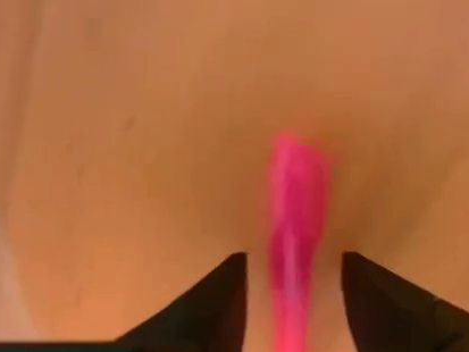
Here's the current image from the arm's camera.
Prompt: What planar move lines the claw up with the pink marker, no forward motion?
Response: left 0.1 centimeters and up 3.3 centimeters

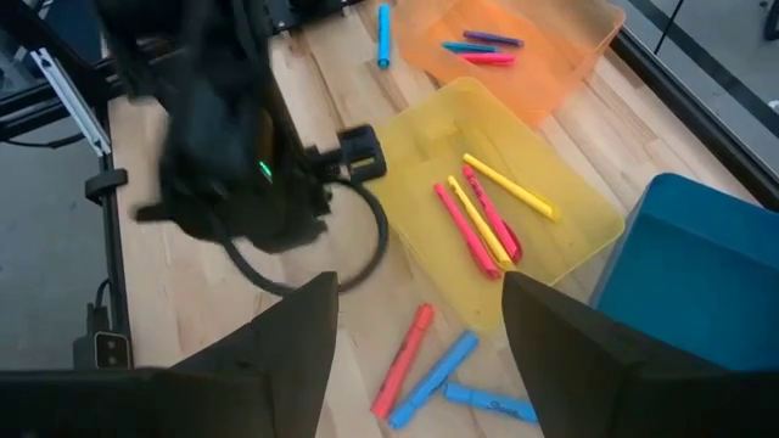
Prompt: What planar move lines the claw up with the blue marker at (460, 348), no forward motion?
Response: right 6.4 centimeters and down 20.5 centimeters

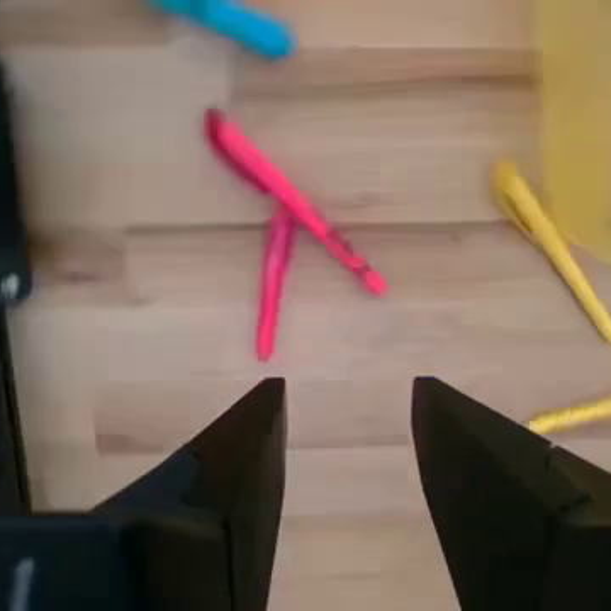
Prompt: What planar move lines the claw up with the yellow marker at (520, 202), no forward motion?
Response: right 11.3 centimeters and up 0.7 centimeters

